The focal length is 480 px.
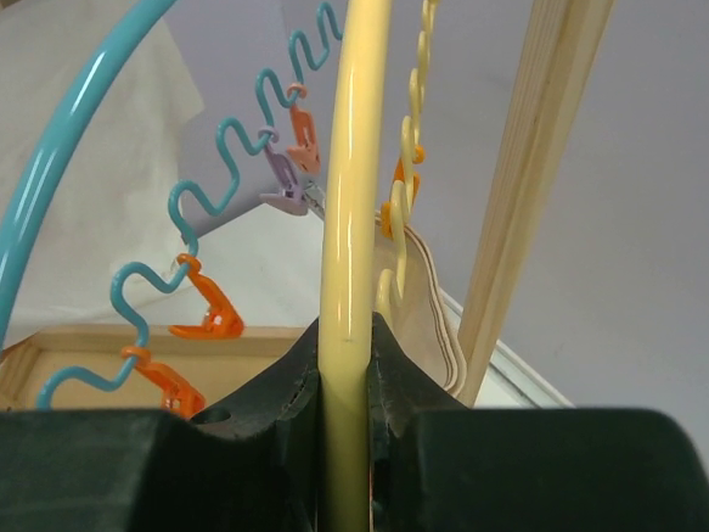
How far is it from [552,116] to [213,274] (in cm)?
60.2

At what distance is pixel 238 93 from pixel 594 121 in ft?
1.597

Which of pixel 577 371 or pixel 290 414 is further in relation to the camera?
pixel 577 371

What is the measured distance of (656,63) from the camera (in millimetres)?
322

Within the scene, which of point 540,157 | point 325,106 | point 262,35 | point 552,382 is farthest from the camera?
point 325,106

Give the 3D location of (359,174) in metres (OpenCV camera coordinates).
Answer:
(0.001, -0.020, 0.105)

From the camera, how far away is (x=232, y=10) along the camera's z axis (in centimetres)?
61.0

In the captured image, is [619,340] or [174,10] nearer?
[619,340]

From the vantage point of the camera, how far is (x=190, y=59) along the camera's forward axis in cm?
61.2

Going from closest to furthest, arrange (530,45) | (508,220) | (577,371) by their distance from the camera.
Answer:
(530,45) < (508,220) < (577,371)

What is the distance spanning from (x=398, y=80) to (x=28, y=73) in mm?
378

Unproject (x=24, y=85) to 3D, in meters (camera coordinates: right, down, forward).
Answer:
(-0.217, -0.118, 0.317)

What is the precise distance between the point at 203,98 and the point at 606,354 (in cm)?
59.3

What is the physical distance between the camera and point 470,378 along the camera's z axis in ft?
1.254

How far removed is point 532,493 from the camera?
31 mm

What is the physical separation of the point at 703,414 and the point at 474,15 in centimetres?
42.2

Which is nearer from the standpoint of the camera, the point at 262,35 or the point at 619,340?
the point at 619,340

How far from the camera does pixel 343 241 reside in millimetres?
103

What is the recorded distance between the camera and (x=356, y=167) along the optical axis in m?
0.106

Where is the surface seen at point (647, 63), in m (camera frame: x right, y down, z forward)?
(0.205, -0.142, 0.326)

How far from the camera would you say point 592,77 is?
364 millimetres

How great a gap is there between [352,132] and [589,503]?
9.1cm

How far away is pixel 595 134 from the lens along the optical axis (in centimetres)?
38.9
